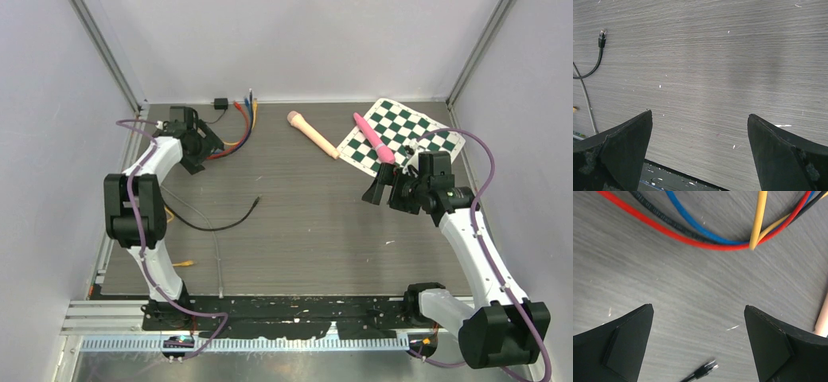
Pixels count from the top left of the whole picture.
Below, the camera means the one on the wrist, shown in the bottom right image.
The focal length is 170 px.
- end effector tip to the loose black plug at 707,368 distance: 19.6 centimeters.
